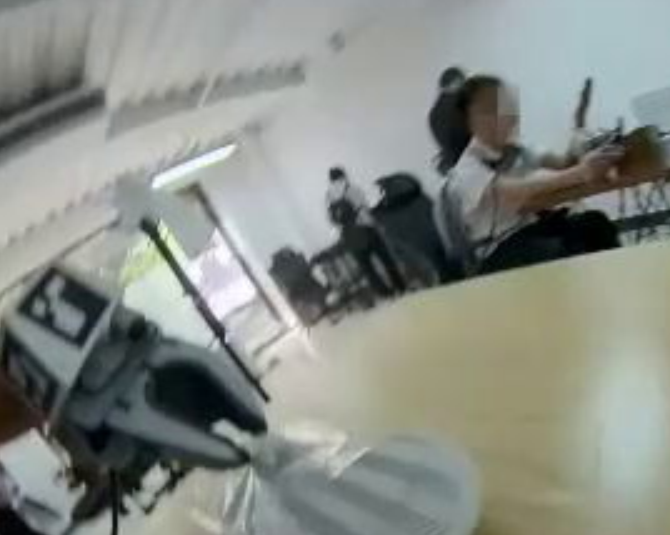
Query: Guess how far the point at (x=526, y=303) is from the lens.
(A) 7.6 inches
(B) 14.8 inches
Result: (B)
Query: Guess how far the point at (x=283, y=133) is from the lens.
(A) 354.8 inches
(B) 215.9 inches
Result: (B)
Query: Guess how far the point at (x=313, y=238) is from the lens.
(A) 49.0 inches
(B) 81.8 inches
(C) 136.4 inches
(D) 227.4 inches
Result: (D)
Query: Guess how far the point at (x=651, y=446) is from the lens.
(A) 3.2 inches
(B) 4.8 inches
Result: (B)
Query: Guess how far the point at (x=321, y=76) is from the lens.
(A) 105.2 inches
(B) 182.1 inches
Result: (B)
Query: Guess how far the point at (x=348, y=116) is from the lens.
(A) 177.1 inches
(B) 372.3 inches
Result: (A)
